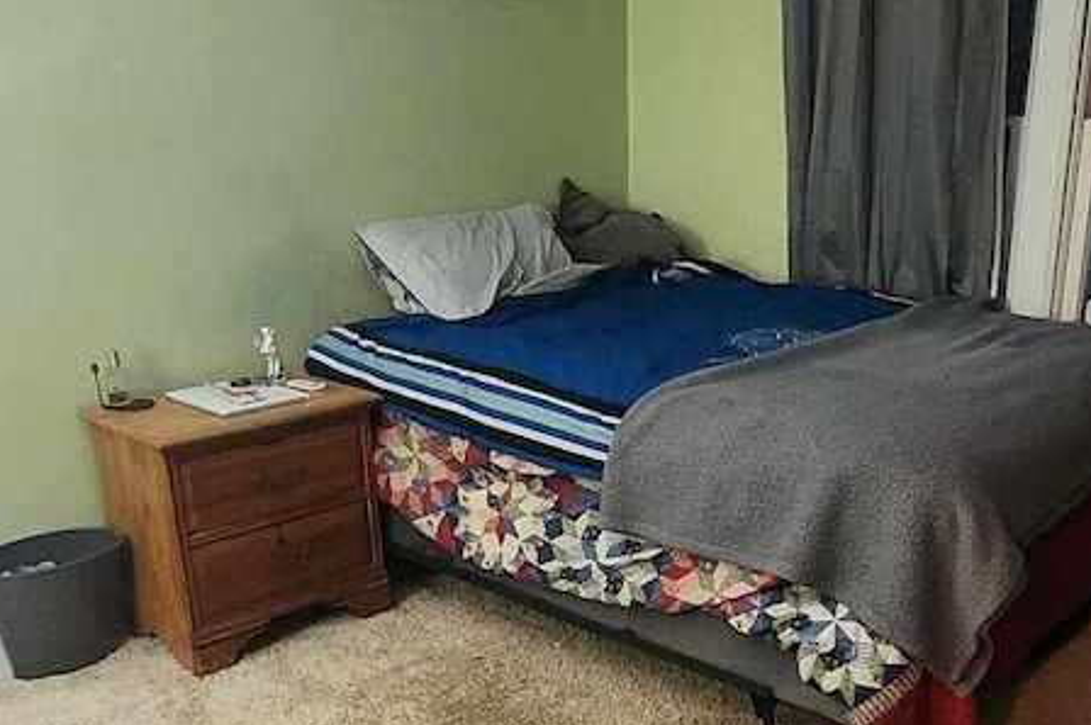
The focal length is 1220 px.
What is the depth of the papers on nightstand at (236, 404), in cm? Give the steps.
Edges: (164, 398), (309, 398)
True size ≈ 35.7 cm
Size in the image = 309 - 164 = 145 px
Distance = focal length · true size / size in the image = 1220 · 35.7 / 145 = 300.4 cm
